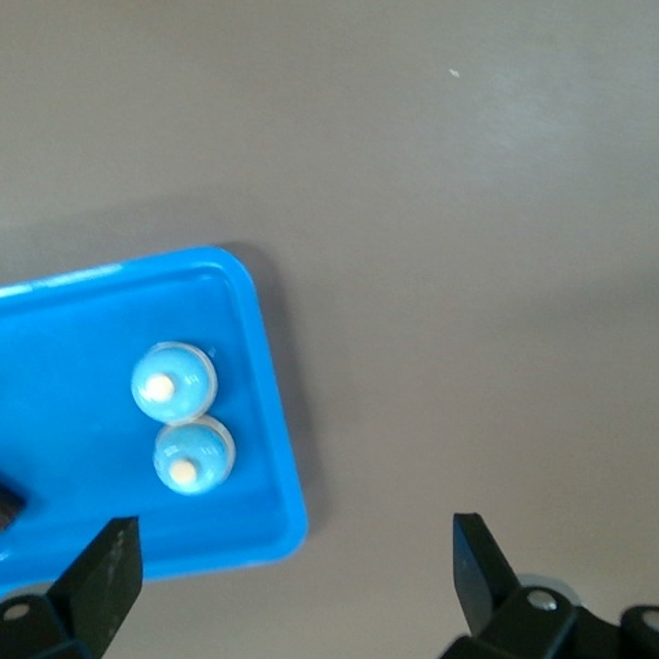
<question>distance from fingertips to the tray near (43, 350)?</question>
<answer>36 centimeters</answer>
